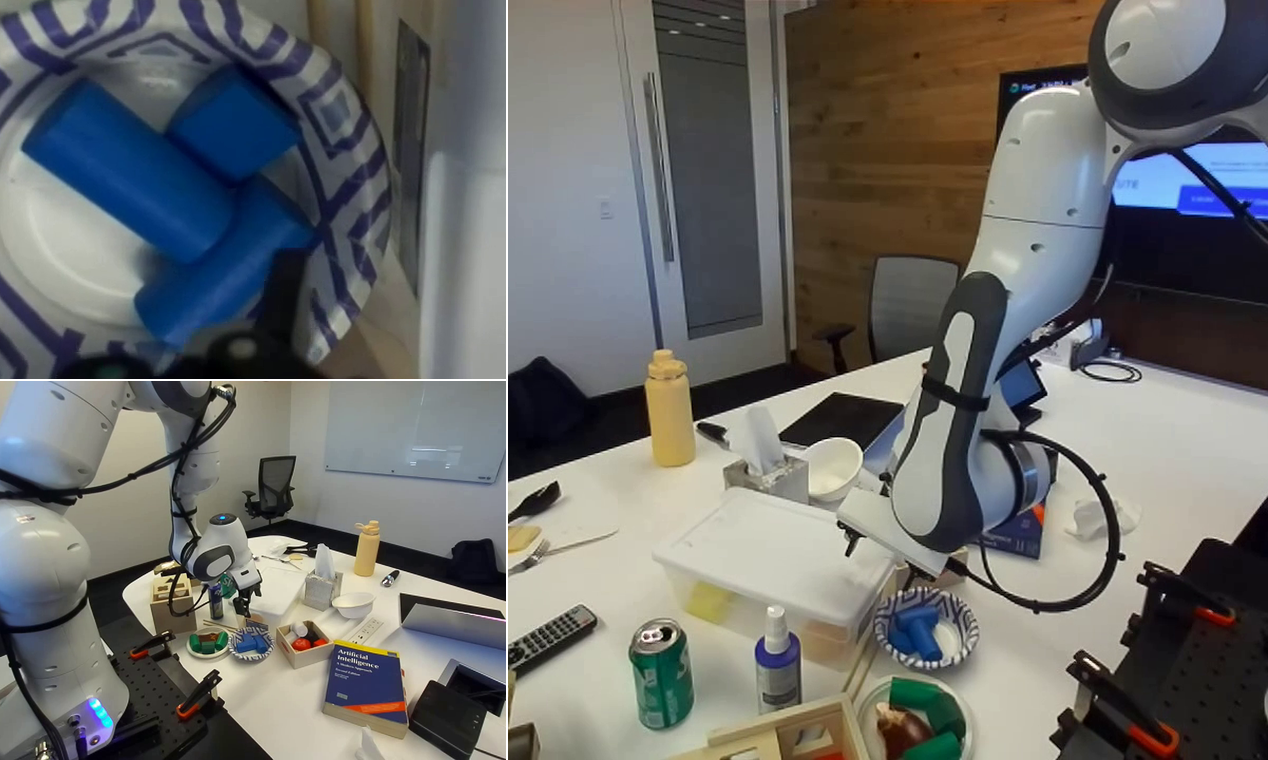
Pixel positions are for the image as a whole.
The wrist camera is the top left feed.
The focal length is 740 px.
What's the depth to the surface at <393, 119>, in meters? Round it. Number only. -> 0.26
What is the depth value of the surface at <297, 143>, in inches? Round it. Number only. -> 10
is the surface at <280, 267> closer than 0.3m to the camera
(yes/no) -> yes
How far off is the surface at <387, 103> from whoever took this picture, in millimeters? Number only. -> 256
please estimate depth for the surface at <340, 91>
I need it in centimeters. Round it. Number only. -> 22
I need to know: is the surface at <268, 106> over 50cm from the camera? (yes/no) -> no
